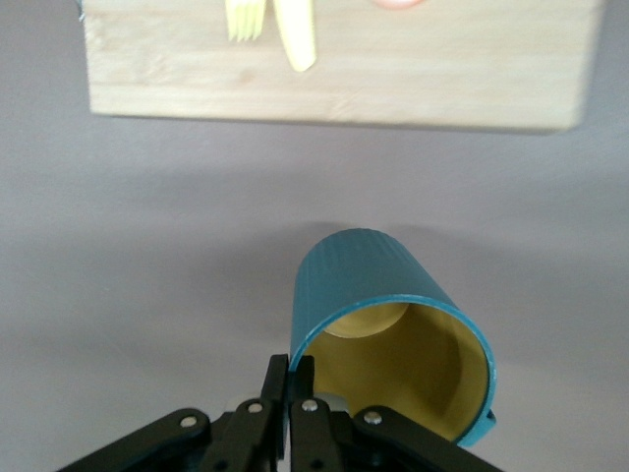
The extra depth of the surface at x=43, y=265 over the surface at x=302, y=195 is 5.2 centimeters.
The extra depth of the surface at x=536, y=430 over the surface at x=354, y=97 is 4.3 centimeters.
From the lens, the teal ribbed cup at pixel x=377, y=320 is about 24.2 centimeters away.
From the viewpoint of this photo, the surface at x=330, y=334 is 24.5 centimeters away.
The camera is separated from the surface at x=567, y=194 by 24.8 centimeters.
